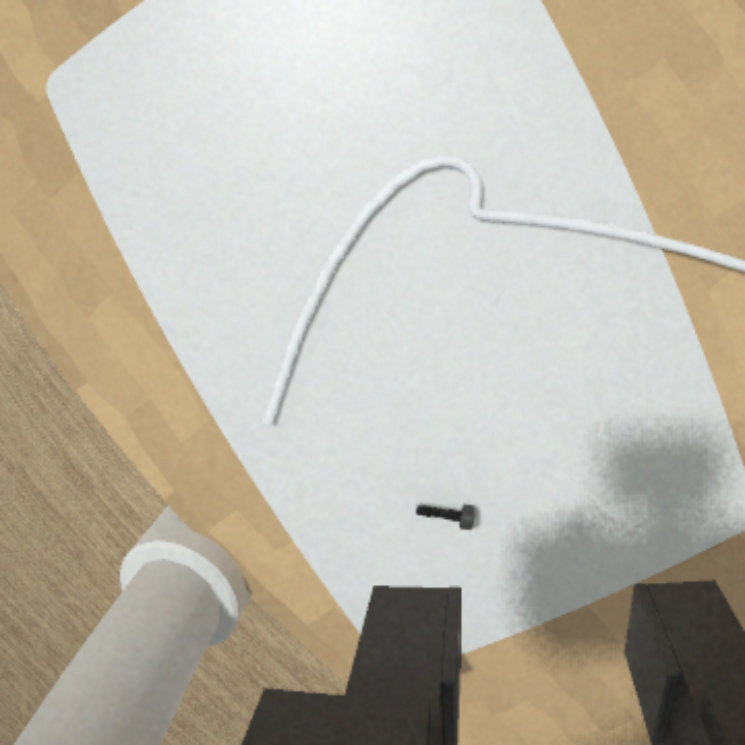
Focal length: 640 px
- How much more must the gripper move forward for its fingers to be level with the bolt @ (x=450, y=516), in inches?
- Still 9.5 in.
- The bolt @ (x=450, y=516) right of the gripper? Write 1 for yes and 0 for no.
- 0
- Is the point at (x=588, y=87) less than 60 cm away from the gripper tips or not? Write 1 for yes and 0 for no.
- 1
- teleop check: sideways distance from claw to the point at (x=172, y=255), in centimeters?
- It's 19.0 cm left.
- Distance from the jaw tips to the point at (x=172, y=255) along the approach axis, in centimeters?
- Approximately 24.4 cm.
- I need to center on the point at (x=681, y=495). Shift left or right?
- Right, no doubt.
